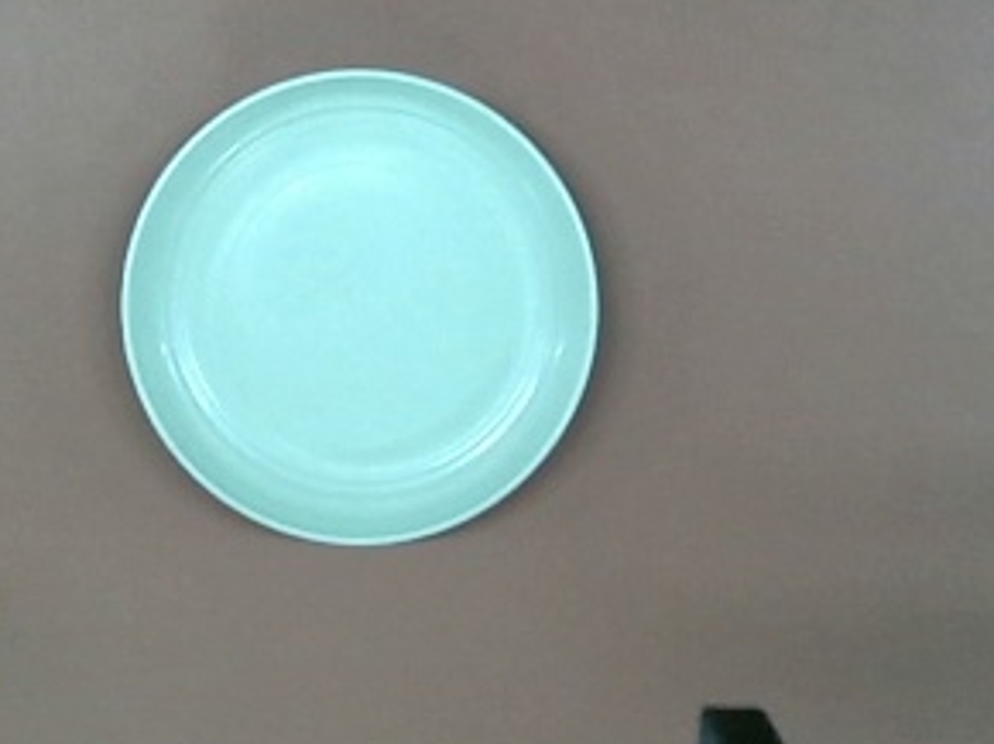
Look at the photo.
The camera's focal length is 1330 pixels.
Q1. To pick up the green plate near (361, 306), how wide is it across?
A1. About 200 mm.

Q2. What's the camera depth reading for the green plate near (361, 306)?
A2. About 574 mm.

